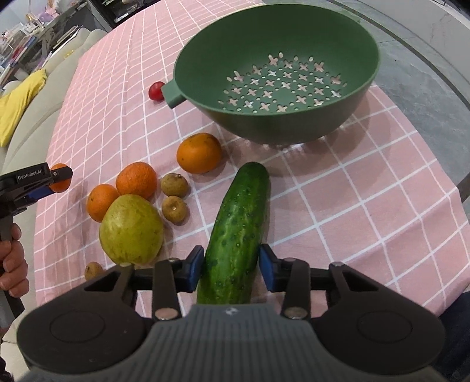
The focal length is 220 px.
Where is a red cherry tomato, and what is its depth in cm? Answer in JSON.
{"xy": [155, 94], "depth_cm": 28.3}
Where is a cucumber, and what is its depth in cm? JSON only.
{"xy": [229, 266], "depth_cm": 12.3}
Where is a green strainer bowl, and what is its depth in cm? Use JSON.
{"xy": [279, 73], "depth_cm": 24.8}
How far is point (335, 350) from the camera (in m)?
0.04
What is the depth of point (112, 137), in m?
0.30
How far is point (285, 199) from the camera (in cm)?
19.3
